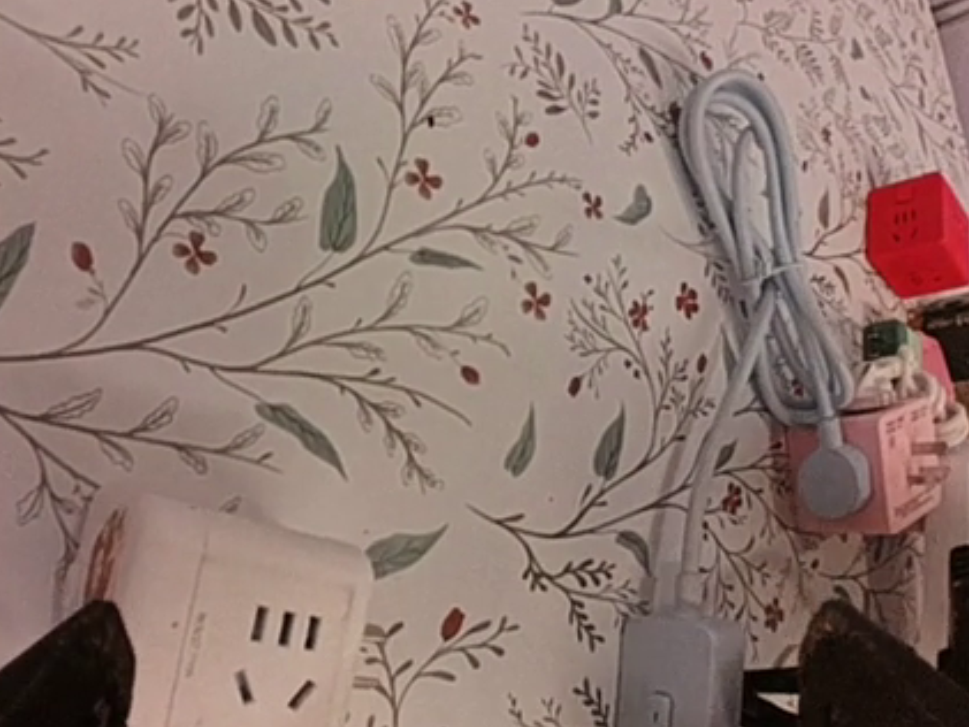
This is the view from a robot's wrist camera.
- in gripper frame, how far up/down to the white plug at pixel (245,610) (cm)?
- down: 4.1 centimetres
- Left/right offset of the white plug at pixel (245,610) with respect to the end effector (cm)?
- left: 4.6 centimetres
